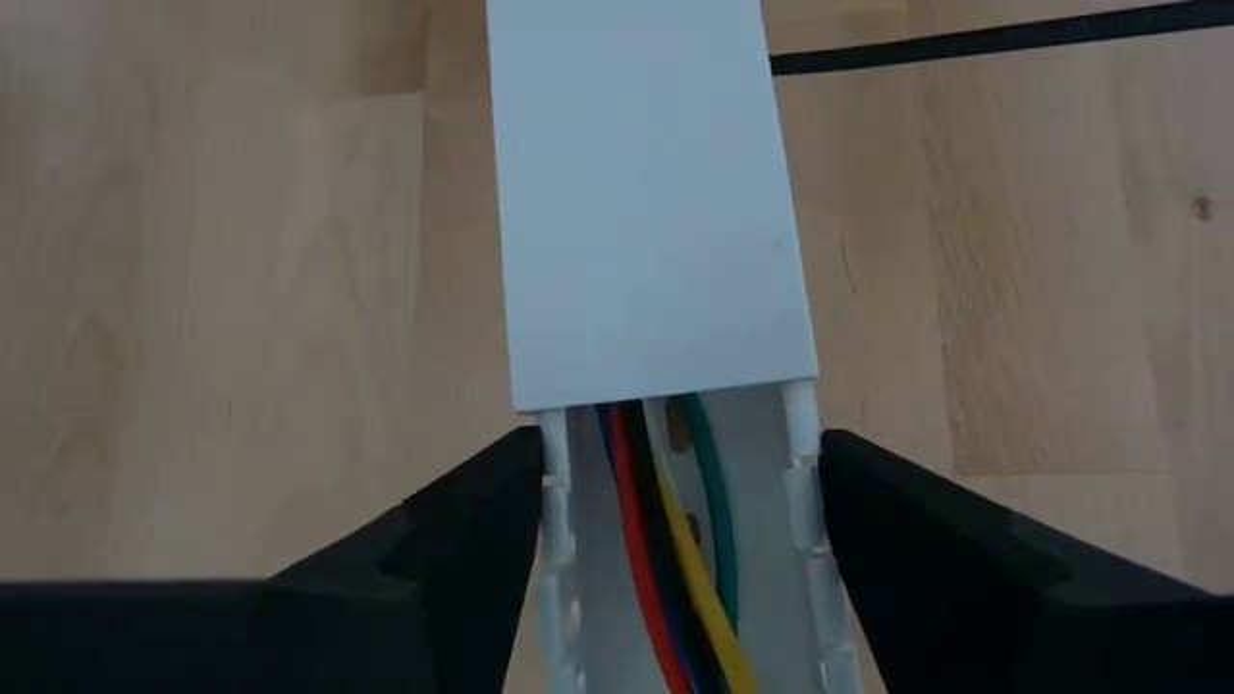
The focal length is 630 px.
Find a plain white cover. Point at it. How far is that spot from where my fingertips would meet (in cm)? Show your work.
Where the fingertips would meet: pixel (680, 456), depth ≈ 10.9 cm
Plain white cover: pixel (658, 309), depth ≈ 10.3 cm
Ahead = object depth - fingertip depth = 10.3 - 10.9 = -0.6 cm
Right of the fingertips ≈ -0.4 cm
Down from the fingertips ≈ -2.5 cm
Distance = √(ahead² + right² + down²) = √((-0.6)² + (-0.4)² + (-2.5)²) = 2.6 cm
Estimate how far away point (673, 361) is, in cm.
10.2
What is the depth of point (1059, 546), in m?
0.064
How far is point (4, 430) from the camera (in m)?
0.176
